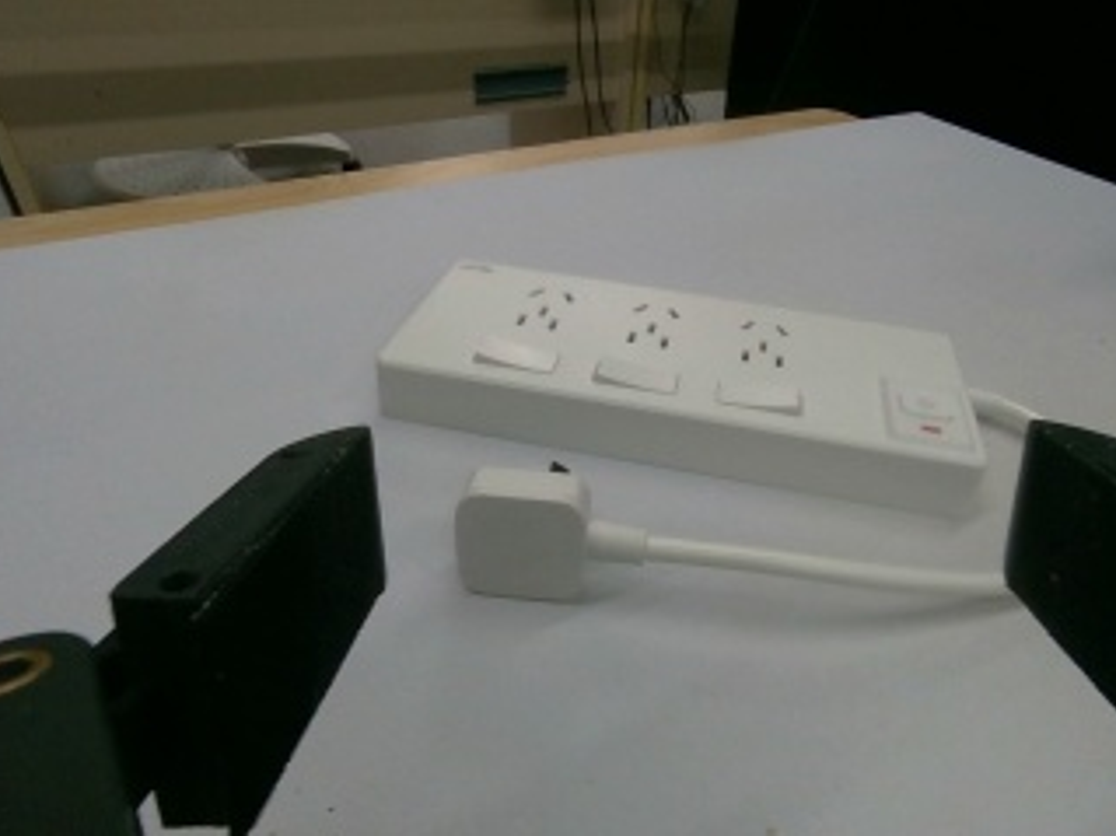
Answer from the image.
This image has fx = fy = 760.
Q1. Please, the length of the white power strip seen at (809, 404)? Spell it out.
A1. Two hundred nine millimetres

